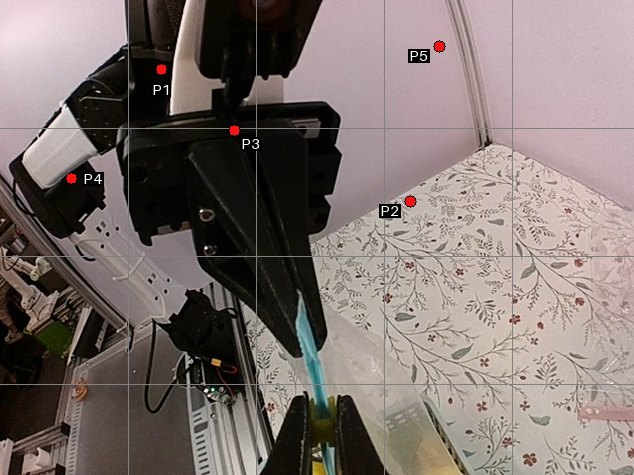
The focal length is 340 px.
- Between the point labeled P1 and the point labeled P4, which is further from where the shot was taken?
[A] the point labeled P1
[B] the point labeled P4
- B
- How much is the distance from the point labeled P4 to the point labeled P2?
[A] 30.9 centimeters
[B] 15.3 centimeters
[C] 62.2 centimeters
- C
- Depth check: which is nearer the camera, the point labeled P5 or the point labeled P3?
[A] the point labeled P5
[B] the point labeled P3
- B
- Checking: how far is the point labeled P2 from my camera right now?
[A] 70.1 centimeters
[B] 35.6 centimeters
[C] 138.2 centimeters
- A
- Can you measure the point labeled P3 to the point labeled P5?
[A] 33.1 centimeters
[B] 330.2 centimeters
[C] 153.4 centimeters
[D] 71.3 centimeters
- D
